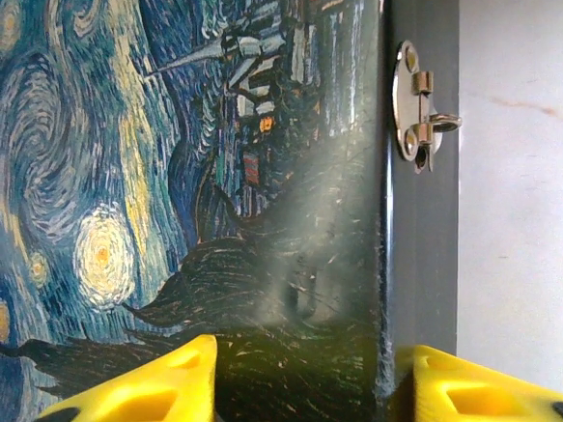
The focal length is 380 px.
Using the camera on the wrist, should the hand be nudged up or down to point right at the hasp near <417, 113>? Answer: Up
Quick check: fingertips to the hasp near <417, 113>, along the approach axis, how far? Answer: About 0.6 in
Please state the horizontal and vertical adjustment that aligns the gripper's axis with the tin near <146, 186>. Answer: Left by 1.8 in and up by 1.5 in
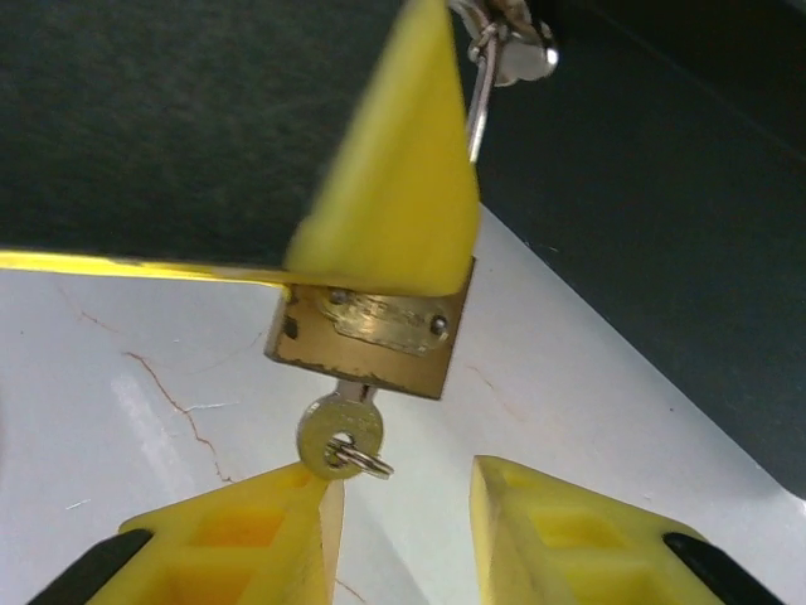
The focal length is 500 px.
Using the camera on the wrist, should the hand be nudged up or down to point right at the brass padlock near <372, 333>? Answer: Up
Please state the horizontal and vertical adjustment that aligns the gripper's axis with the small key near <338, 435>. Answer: Left by 0.4 in and up by 0.8 in
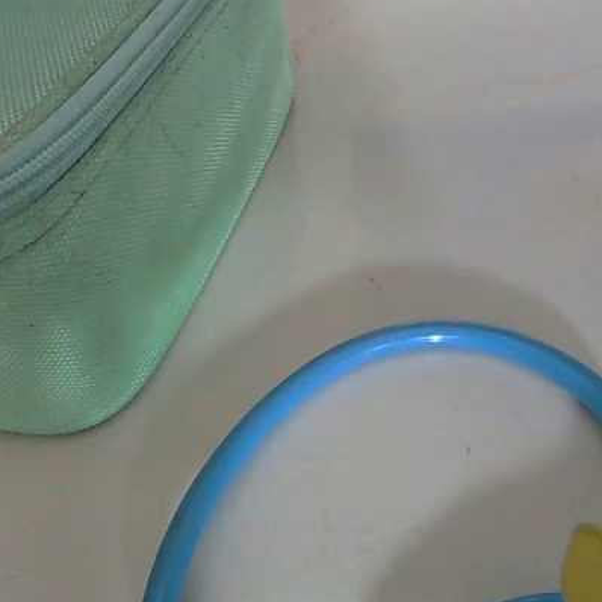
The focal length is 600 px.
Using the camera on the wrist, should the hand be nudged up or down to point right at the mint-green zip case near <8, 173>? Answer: Up
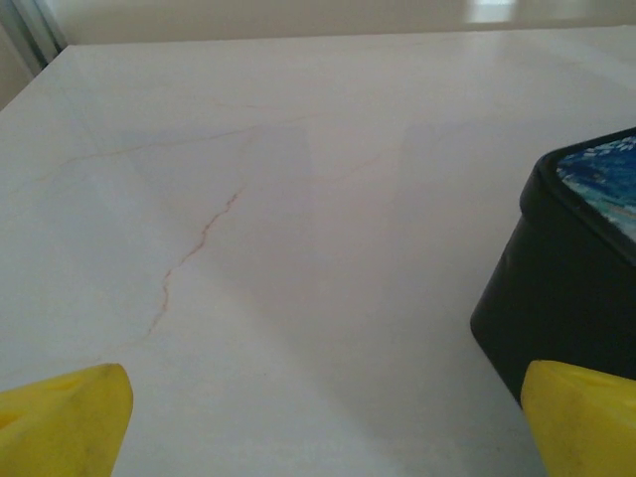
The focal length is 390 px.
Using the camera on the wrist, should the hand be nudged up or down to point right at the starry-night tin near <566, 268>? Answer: Up
